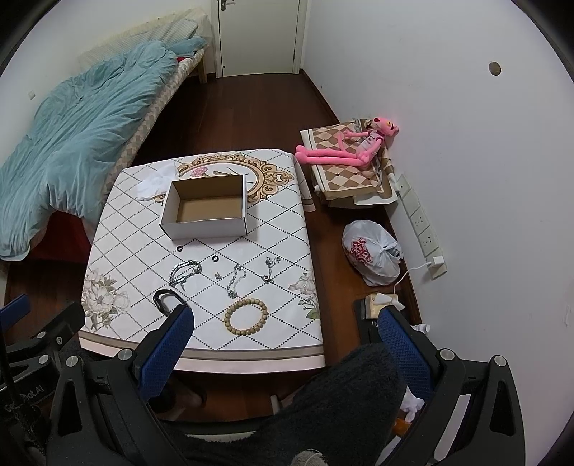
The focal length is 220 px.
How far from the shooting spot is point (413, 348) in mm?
72

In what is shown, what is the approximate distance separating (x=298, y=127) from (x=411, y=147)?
912 mm

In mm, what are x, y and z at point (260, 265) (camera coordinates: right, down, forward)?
(-50, 43, 440)

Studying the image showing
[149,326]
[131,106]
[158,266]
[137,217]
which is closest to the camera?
[149,326]

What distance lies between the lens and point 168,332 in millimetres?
81

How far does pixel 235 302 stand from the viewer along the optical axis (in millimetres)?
398

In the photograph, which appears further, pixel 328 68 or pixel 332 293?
pixel 328 68

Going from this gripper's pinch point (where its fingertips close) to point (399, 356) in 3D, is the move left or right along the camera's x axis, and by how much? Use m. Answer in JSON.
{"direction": "right", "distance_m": 0.052}

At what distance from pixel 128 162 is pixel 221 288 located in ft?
2.083

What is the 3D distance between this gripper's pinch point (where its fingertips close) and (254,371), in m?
0.291

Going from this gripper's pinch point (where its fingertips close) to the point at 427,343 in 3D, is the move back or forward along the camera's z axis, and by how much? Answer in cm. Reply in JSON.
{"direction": "back", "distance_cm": 5.8}

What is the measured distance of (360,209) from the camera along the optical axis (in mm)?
1062

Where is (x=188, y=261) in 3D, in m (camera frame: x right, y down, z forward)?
(-0.202, 0.037, 0.429)

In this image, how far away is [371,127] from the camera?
917mm

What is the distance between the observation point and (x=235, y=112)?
145.4 centimetres

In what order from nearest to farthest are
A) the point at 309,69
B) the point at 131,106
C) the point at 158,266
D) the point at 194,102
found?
the point at 158,266, the point at 131,106, the point at 194,102, the point at 309,69

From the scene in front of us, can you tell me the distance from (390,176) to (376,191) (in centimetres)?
10.8

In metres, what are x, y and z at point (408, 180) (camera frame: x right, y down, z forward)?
(0.498, -0.257, 0.766)

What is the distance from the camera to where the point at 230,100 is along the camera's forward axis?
155.6 cm

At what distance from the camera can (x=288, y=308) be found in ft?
1.322

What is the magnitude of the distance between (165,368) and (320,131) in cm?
114.2

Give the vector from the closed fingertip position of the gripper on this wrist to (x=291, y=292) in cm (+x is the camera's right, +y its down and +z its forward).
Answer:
(1.2, 5.6, 28.9)

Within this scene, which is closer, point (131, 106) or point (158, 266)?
point (158, 266)

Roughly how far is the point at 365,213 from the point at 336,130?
448 mm

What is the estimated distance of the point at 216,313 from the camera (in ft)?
1.274

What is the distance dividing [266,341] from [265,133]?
1.322 metres

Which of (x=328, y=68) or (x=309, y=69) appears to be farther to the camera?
(x=309, y=69)
